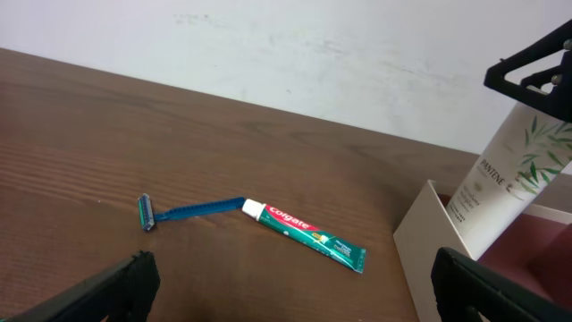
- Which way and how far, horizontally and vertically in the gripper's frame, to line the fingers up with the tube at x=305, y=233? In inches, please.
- Right by 0.7 inches, then down by 5.4 inches
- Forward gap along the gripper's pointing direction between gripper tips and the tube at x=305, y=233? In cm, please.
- 17.9 centimetres
